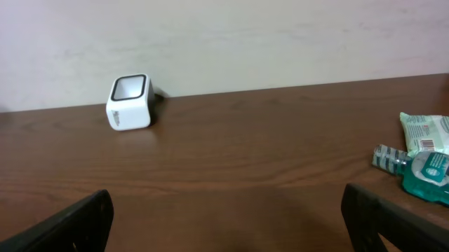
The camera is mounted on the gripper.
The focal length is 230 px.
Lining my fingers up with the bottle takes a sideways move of 9.3 inches to the right.
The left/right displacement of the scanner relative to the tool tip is 7.4 inches to the left.
